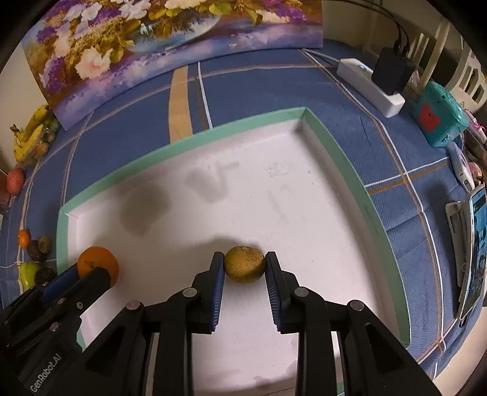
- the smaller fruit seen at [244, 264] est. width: 2.5 centimeters
